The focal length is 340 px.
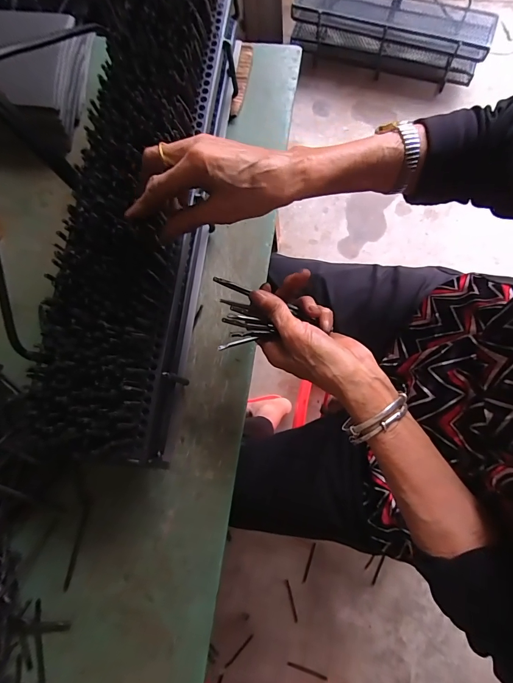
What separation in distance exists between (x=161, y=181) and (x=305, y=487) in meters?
0.430

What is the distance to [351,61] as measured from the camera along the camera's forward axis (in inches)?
48.21

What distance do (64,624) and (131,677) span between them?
9.7cm

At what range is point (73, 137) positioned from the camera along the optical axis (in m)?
0.545

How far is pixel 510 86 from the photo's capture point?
129.6cm

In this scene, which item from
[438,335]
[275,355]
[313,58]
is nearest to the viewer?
[275,355]

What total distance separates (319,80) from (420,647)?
177.7 centimetres

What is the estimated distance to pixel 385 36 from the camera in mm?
1081

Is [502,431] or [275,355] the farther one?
[275,355]

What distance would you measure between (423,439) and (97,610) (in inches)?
16.28

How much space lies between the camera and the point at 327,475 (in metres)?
0.499

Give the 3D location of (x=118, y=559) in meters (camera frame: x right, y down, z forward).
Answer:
(-0.163, 0.260, 0.418)

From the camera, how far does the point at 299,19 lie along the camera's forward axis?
116.8 centimetres

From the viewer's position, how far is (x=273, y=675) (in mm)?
883

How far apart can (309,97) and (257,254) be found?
1.093m

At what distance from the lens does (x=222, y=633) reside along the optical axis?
0.910 metres

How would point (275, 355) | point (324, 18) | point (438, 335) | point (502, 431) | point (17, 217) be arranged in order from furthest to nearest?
point (324, 18)
point (17, 217)
point (438, 335)
point (275, 355)
point (502, 431)

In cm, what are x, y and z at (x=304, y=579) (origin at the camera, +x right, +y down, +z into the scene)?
(13.2, 63.9, 92.2)

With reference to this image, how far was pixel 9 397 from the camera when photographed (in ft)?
1.517

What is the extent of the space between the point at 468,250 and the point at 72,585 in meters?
1.223

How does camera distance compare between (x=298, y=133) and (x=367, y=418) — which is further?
(x=298, y=133)

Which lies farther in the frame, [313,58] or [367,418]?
[313,58]

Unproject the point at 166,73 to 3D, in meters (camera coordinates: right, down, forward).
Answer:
(-0.101, -0.302, 0.391)
